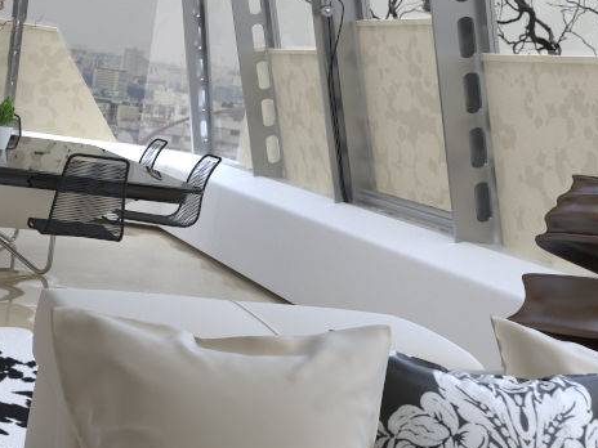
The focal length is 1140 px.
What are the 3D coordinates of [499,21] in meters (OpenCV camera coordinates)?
(1.04, -1.05, 5.96)

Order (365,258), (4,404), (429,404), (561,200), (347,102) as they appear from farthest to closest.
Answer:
(347,102)
(365,258)
(4,404)
(561,200)
(429,404)

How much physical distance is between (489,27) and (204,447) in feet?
15.0

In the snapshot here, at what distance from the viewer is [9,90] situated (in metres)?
10.2

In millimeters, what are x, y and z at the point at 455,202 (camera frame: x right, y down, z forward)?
(827, -117, 6174)

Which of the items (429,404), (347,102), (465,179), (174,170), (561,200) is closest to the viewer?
(429,404)

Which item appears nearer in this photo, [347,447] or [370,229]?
[347,447]

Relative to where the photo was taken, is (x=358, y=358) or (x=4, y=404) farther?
(x=4, y=404)

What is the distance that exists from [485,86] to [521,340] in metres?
3.95

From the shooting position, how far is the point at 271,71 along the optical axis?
8.93 m

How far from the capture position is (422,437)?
2.01m

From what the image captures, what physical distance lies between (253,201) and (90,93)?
296 centimetres

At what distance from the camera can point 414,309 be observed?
6.04 meters

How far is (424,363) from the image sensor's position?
219cm

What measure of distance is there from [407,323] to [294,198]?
5.20 metres

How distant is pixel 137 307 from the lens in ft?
8.01

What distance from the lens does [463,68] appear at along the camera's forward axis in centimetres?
607

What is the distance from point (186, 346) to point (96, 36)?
883cm

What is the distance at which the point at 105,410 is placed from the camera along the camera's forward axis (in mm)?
1890

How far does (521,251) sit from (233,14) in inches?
140

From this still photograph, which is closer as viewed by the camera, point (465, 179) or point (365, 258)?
point (465, 179)

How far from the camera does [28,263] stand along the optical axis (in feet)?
24.2

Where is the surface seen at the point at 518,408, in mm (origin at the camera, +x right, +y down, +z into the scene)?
(380, 320, 2066)
